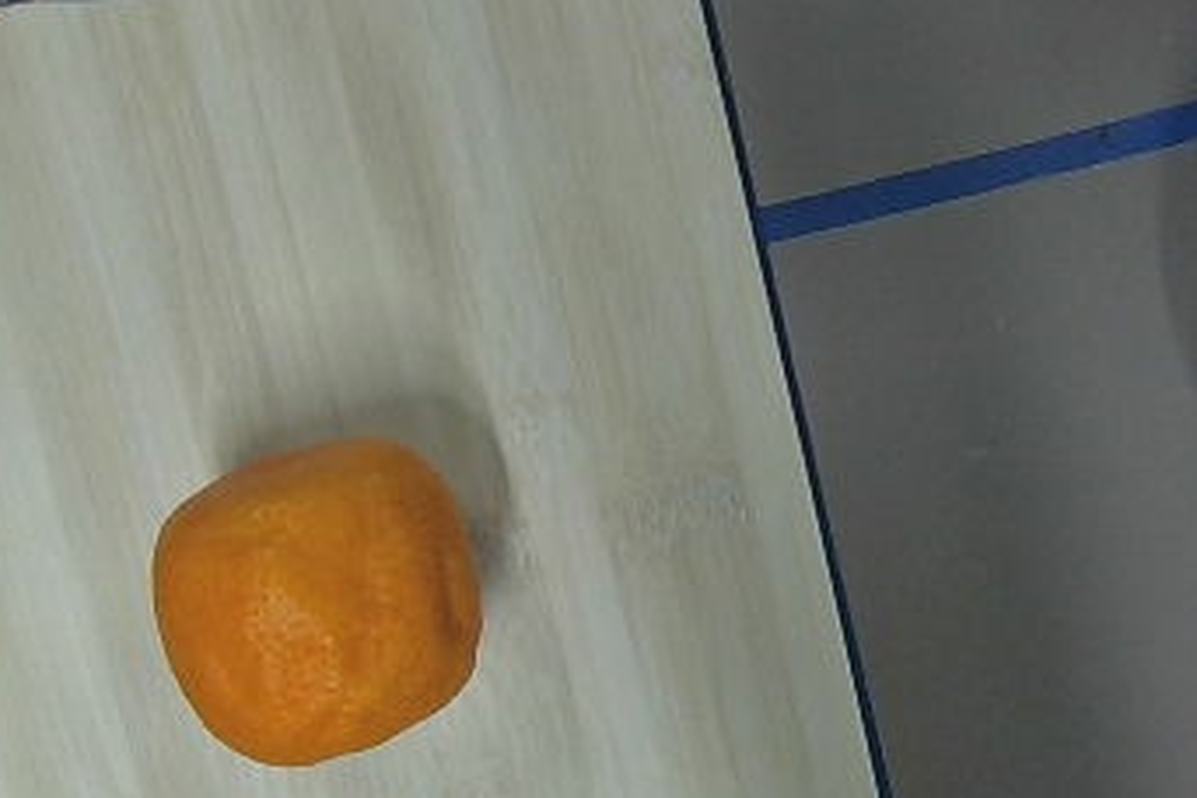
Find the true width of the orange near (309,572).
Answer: 70 millimetres
